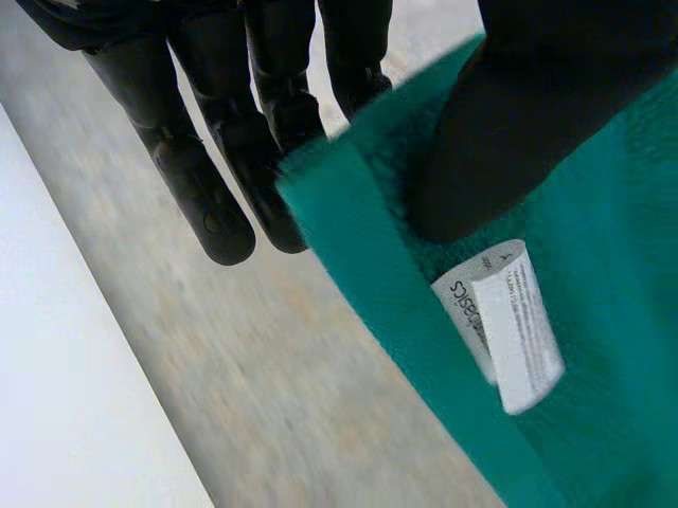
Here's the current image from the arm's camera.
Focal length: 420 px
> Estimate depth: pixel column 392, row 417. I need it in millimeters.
476 millimeters
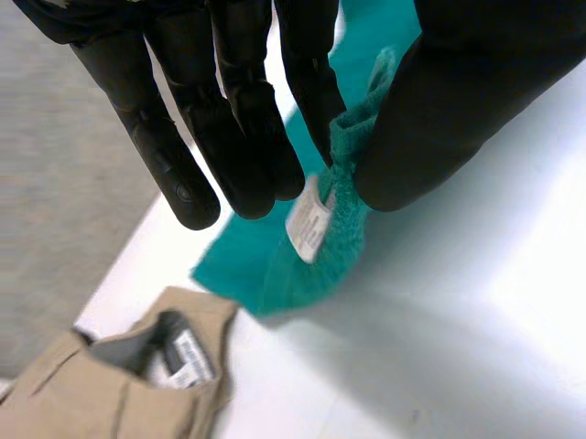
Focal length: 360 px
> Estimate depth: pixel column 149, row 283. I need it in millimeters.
528 millimeters
